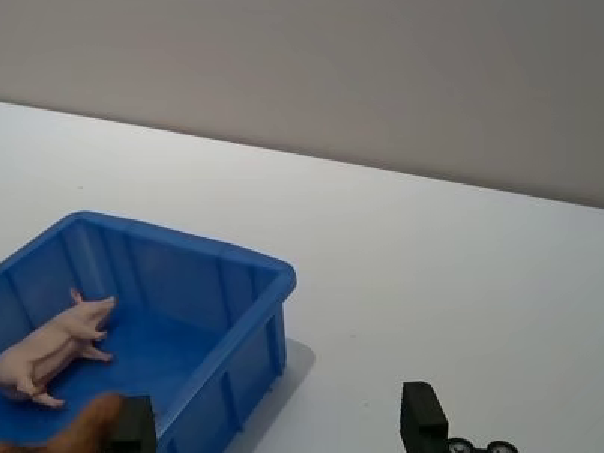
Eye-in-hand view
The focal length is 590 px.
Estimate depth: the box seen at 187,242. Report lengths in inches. About 14.4 in.
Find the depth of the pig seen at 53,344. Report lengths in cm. About 35.3 cm.
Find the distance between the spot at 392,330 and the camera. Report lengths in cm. About 39.1 cm.
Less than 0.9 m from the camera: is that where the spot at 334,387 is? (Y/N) Y.
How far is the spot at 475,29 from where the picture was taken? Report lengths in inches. About 18.6 in.
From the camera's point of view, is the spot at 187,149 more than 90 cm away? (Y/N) N.
